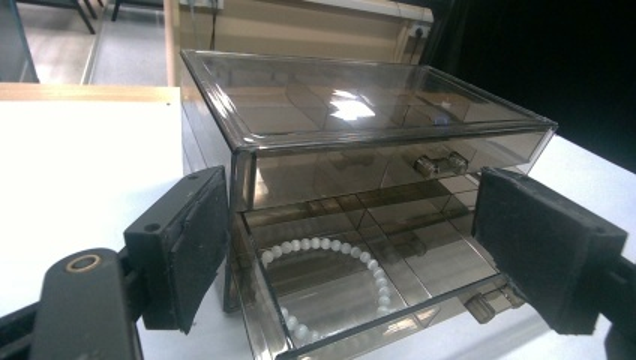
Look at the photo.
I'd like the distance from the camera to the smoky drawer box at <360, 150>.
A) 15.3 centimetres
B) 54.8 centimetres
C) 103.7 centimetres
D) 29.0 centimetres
A) 15.3 centimetres
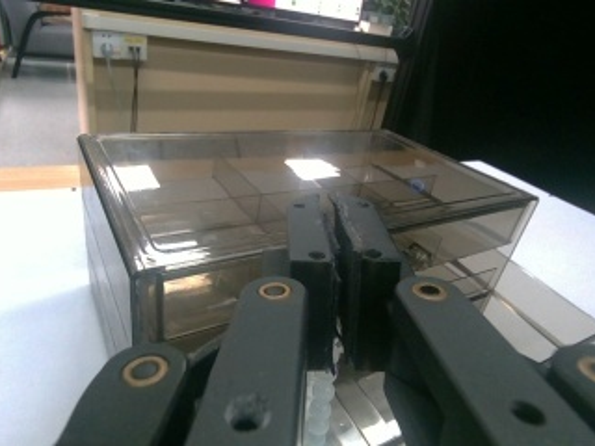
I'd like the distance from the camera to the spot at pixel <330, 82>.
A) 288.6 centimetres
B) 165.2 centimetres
B) 165.2 centimetres
